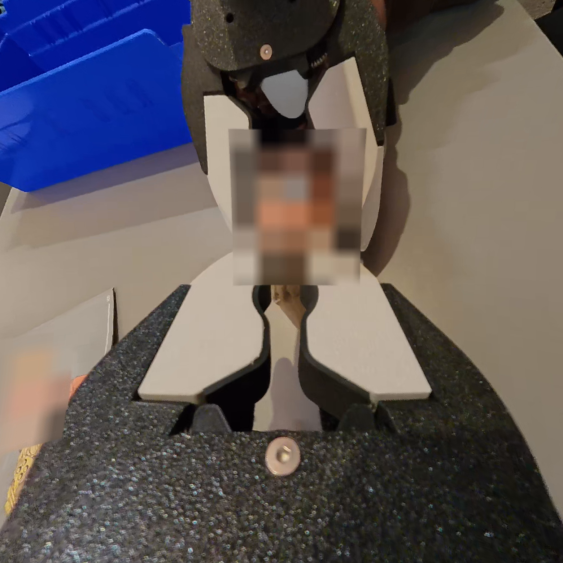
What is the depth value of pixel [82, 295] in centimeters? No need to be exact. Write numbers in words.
Twenty-six centimetres
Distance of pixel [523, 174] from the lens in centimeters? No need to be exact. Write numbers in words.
Eighteen centimetres
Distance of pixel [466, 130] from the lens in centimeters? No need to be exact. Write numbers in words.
Twenty centimetres
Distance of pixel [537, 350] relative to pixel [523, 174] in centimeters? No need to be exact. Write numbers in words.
Eleven centimetres
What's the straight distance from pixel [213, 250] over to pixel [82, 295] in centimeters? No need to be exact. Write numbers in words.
Thirteen centimetres
